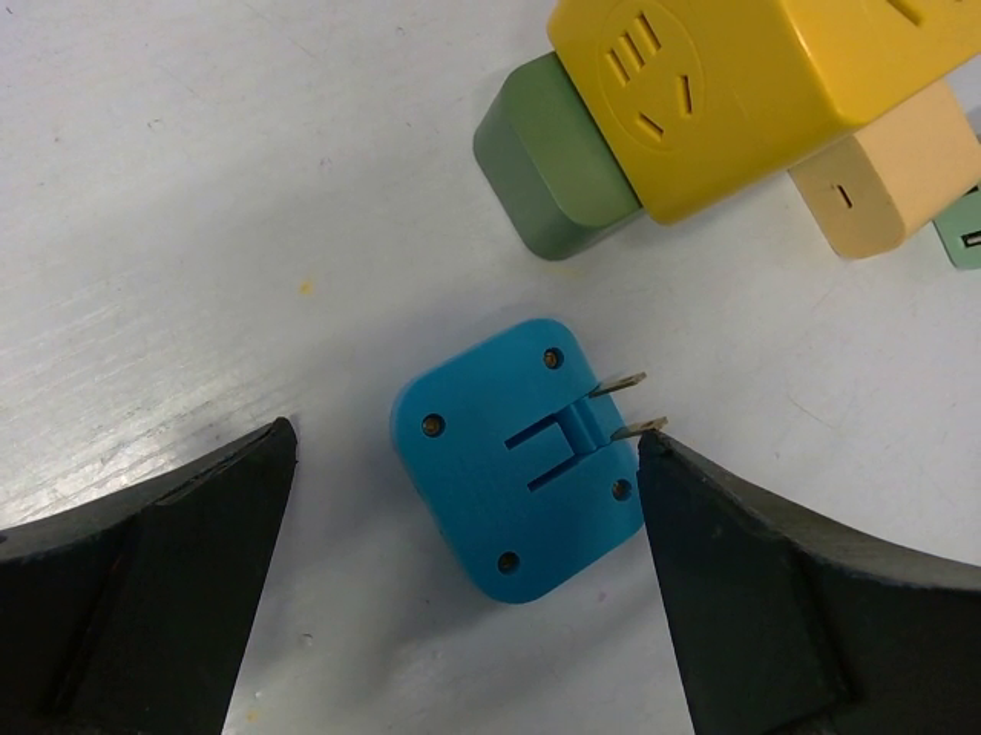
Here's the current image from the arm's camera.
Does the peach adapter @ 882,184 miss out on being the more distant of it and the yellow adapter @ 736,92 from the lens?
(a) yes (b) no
b
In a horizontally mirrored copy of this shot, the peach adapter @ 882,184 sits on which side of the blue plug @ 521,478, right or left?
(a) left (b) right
a
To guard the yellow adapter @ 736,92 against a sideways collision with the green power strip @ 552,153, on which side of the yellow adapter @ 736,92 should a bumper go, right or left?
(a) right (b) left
b
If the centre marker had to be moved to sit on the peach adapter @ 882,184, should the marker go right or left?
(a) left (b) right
b
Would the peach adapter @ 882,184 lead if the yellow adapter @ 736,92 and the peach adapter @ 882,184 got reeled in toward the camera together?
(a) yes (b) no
b
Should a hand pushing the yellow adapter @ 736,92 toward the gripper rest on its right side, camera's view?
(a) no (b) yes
b
